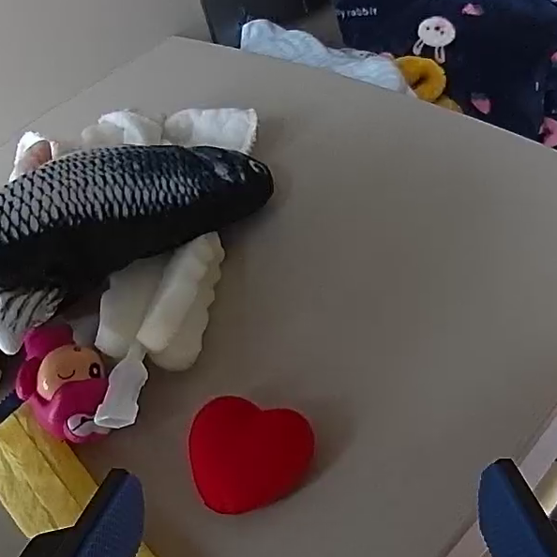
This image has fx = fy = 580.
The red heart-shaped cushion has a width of 0.046 m.
